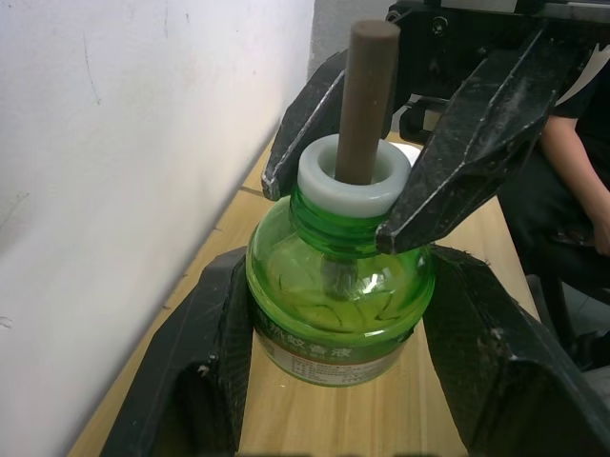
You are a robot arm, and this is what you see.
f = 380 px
Prompt: Distance of the seated person at (572, 189) from the lens, in centimeters?
Response: 82.4

Prompt: Quick check: how far is the seated person at (572, 189) from the liquid bottle at (338, 305), in centimeters?
Response: 96.2

Prompt: Compare the surface at (68, 276) with the liquid bottle at (338, 305): which one is closer to the camera?
Response: liquid bottle at (338, 305)

Prompt: Figure out whether the surface at (78, 397) or the surface at (308, 268) is nearer the camera.
Response: surface at (308, 268)

